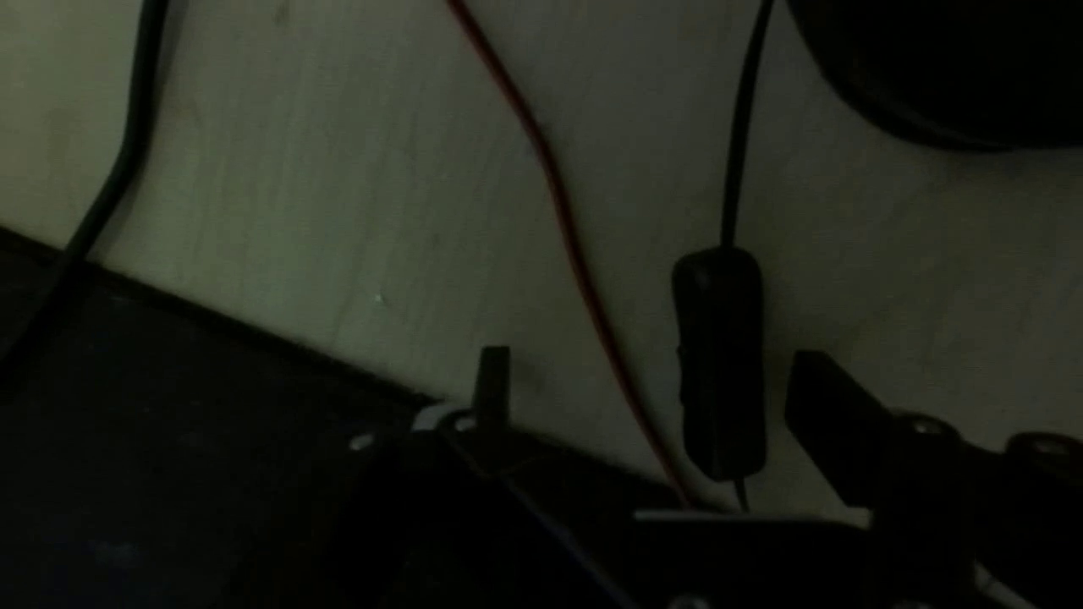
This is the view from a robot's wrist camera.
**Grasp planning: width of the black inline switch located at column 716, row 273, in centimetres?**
2.0 cm

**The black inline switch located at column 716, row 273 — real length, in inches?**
2.4 in

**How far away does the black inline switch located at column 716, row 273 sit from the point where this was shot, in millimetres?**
144 mm

